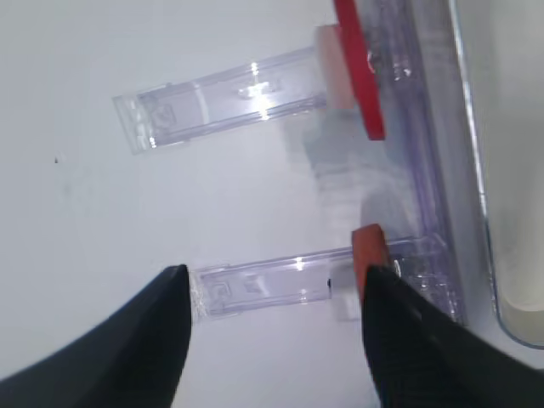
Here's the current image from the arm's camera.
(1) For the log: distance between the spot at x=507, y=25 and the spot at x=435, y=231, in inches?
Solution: 4.9 inches
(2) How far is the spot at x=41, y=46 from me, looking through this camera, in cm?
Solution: 27.5 centimetres
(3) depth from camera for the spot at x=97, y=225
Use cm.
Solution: 30.3 centimetres
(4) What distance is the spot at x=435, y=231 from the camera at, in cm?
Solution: 26.4 centimetres
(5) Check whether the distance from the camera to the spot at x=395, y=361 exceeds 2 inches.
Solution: yes
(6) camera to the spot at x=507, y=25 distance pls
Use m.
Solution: 0.225 metres
